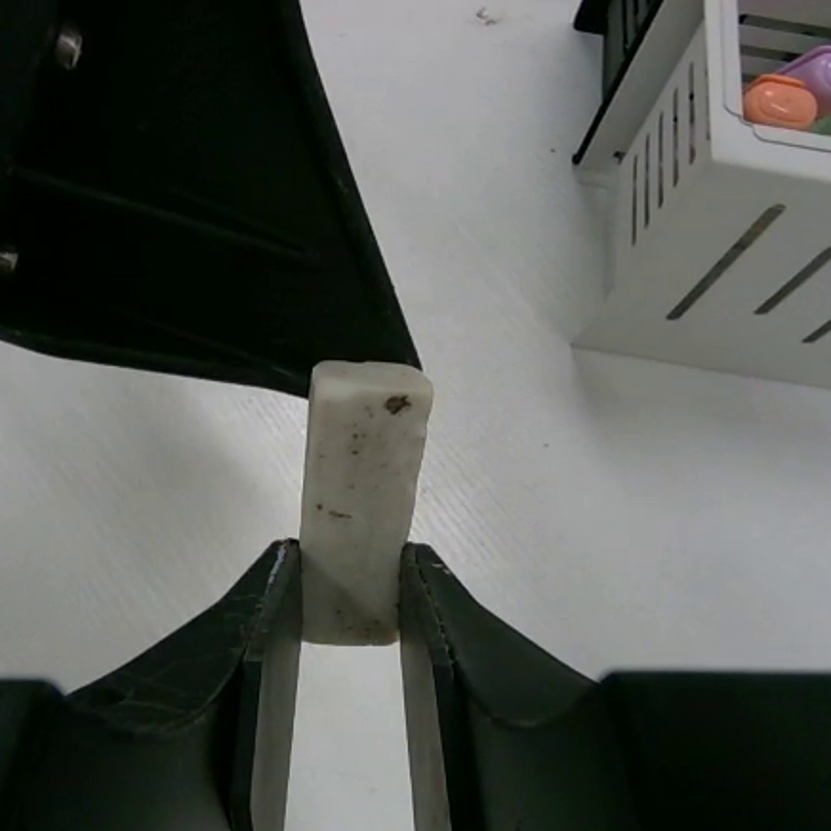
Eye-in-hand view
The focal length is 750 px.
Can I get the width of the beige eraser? Around 2.0 cm across.
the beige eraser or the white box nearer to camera The beige eraser is the nearer one.
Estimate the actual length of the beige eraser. About 5.6 cm, I think.
